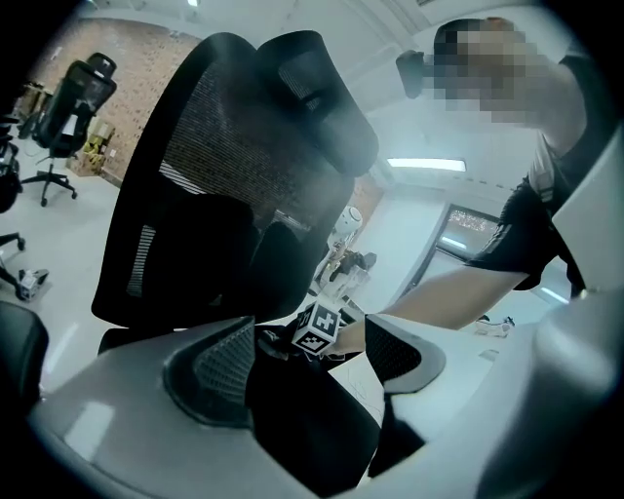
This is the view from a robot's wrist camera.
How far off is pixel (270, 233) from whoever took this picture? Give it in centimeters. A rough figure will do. about 30 centimeters
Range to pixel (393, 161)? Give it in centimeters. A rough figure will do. about 203 centimeters
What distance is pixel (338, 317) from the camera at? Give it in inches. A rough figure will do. about 12 inches
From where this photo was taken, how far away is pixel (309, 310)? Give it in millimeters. about 298 millimeters
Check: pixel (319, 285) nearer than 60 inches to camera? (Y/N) N
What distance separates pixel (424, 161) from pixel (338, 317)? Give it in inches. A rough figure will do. about 94 inches
